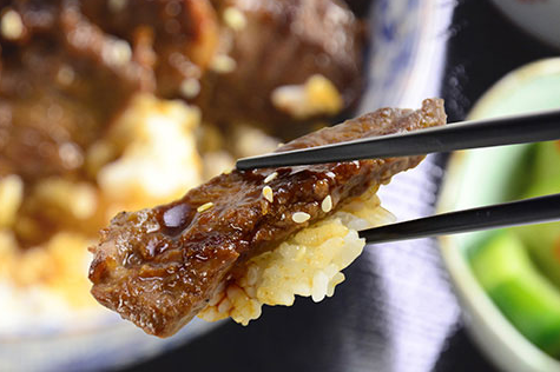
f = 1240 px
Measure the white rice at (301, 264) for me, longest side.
Roughly 3.6 cm.

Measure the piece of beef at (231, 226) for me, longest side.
Roughly 6.4 cm.

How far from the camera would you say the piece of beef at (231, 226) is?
Roughly 20.1 cm.

